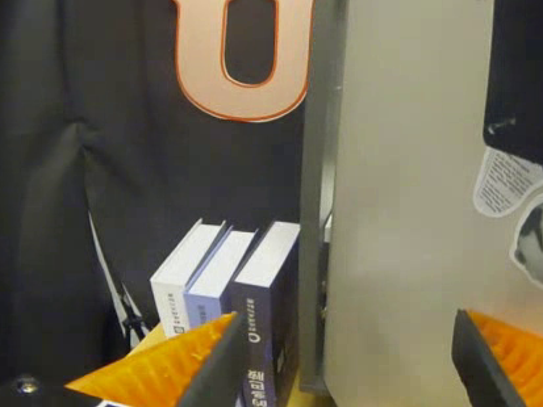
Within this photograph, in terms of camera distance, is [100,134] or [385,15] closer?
[385,15]

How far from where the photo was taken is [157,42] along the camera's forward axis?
0.794m

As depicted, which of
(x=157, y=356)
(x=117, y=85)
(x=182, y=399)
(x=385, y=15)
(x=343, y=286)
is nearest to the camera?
(x=182, y=399)

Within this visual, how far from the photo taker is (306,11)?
67.2 centimetres

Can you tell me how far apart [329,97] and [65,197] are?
0.801 meters

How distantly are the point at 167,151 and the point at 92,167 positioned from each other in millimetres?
203

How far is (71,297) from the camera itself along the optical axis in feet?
3.106

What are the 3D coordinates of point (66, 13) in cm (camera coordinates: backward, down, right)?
(-77.4, -43.8, -48.6)

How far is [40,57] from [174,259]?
640 mm

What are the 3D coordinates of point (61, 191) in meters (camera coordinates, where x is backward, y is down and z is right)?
(-0.878, -0.007, -0.481)

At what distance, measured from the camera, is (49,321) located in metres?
0.886

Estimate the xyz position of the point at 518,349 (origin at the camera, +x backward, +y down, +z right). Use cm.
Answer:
(-11.0, 5.8, 7.3)

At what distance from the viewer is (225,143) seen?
0.835 meters

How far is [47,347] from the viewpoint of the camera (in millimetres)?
878

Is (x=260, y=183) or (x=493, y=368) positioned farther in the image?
(x=260, y=183)

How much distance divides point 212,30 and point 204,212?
1.422 ft

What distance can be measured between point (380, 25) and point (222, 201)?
708mm

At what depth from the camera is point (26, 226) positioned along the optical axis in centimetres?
81.7

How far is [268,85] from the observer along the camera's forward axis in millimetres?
755

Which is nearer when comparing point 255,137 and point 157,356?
point 157,356

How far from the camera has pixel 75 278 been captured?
0.952 metres

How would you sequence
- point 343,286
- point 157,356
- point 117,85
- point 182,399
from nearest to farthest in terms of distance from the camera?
point 182,399, point 157,356, point 343,286, point 117,85

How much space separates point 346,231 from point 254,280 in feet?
0.411
